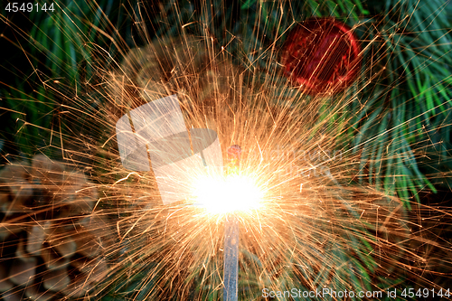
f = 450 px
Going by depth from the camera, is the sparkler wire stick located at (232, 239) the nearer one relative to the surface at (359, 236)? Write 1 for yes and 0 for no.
1
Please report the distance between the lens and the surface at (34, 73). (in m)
0.176m
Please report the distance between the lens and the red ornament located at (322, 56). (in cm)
18.7cm
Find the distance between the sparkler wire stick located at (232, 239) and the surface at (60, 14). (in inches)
4.6in
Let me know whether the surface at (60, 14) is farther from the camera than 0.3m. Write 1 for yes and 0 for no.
0
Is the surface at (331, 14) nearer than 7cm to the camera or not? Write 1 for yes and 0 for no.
0
